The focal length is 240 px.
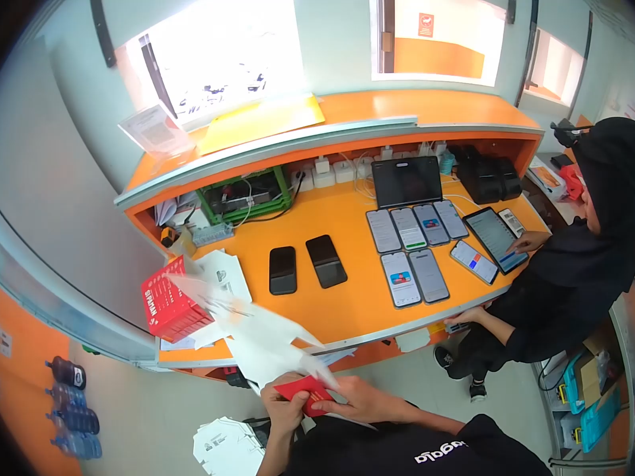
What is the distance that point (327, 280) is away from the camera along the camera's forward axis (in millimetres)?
669

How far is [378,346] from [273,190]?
89.2 cm

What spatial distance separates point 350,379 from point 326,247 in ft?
1.488

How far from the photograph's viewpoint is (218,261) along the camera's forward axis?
2.376ft

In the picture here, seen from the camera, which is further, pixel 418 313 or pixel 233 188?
pixel 233 188

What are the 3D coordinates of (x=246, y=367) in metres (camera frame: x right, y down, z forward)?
(-0.141, 0.246, 0.405)

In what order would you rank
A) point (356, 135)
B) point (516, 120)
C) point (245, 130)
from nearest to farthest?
point (356, 135)
point (245, 130)
point (516, 120)

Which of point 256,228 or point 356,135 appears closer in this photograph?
point 356,135

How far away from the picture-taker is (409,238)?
709 mm

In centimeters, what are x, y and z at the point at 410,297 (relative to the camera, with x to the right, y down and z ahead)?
(24.5, 15.9, 59.8)

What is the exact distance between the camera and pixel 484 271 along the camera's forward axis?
23.52 inches

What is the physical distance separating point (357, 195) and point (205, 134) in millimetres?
554

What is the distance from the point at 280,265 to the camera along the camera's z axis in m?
0.709

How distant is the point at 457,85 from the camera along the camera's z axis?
71.0 centimetres

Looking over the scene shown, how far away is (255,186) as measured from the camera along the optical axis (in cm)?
76.1

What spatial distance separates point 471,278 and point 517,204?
1.524ft

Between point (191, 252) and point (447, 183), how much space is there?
0.975 metres

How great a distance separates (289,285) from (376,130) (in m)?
0.475

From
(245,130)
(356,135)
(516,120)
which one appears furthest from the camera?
(516,120)

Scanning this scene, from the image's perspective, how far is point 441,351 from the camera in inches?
46.72

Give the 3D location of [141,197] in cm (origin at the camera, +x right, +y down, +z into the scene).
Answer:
(-46.0, -10.6, 50.6)

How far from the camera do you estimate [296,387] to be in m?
0.274
